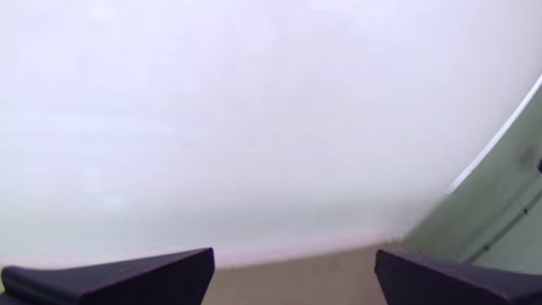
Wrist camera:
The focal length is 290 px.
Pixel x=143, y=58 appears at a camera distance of 23.3 centimetres.
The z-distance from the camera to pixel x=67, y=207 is 29.1 centimetres.
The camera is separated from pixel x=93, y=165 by 27.7 centimetres.
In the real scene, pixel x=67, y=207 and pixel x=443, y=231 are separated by 177.5 centimetres, point to point.
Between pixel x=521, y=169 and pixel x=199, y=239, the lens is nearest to pixel x=199, y=239.
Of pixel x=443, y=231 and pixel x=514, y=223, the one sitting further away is pixel x=443, y=231.
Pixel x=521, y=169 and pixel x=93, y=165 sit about 173.9 centimetres from each other.
